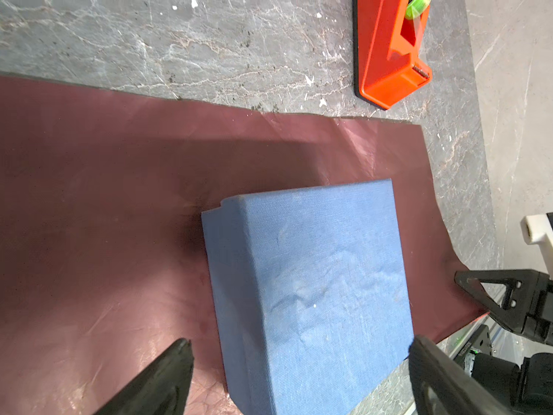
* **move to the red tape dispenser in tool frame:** 9.8 centimetres right / 13.8 centimetres up / 25.9 centimetres forward
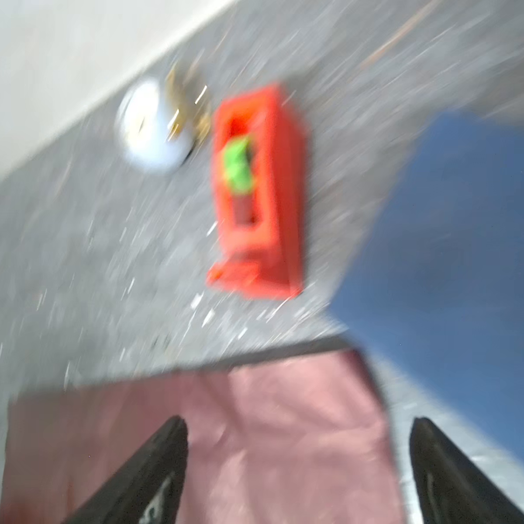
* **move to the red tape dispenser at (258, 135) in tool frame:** 3.0 centimetres left / 6.7 centimetres up / 18.2 centimetres forward
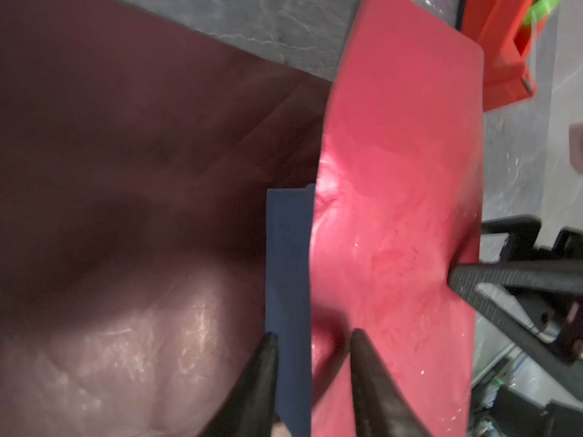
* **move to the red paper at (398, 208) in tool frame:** 4.1 centimetres right / 3.6 centimetres up / 4.1 centimetres forward
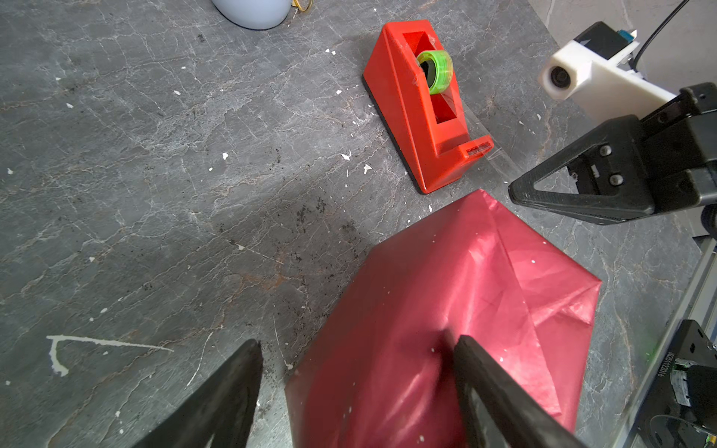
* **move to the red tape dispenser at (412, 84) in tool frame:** 5.4 centimetres right / 8.3 centimetres up / 19.8 centimetres forward
